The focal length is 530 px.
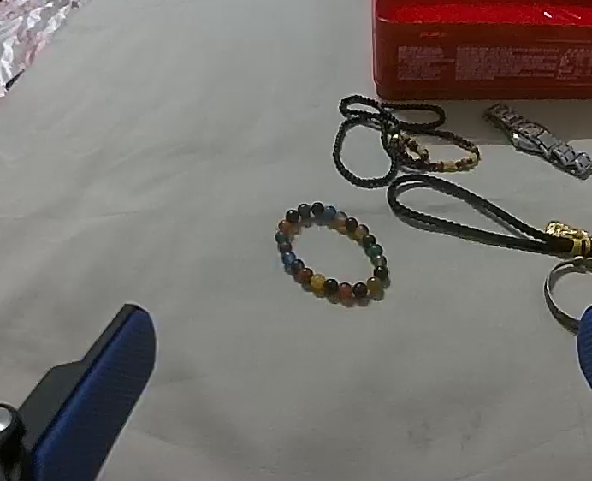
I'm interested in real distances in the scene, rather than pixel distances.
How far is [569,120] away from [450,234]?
154 mm

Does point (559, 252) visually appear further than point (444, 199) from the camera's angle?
No

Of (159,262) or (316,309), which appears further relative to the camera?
(159,262)

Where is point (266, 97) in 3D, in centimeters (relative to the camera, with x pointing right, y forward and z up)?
(-2.5, 40.9, 11.4)

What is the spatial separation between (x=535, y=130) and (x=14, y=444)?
0.356 m

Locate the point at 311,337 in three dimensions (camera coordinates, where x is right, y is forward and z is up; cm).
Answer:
(0.7, 26.6, -5.0)

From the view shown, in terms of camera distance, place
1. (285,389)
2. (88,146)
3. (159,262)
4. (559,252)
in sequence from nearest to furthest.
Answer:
1. (285,389)
2. (559,252)
3. (159,262)
4. (88,146)

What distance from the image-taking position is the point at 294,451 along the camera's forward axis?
229 mm

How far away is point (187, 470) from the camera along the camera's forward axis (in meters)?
0.228

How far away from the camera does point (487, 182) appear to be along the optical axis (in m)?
0.319

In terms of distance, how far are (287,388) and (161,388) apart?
6.5cm

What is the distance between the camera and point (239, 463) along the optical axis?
8.99 inches

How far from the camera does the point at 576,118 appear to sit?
1.150ft

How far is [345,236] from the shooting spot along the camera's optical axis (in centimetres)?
30.6

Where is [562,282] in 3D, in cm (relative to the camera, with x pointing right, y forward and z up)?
(14.4, 26.2, -2.7)

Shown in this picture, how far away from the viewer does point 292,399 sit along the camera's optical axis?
245mm

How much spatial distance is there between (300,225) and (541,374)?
0.529 ft

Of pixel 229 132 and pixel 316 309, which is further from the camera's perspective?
pixel 229 132

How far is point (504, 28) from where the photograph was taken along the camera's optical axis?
1.079 feet

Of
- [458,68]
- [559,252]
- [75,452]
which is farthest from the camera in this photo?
[458,68]

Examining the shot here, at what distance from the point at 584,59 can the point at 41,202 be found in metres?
0.424

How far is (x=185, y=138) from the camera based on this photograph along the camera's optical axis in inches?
15.19

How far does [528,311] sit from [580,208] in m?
0.088
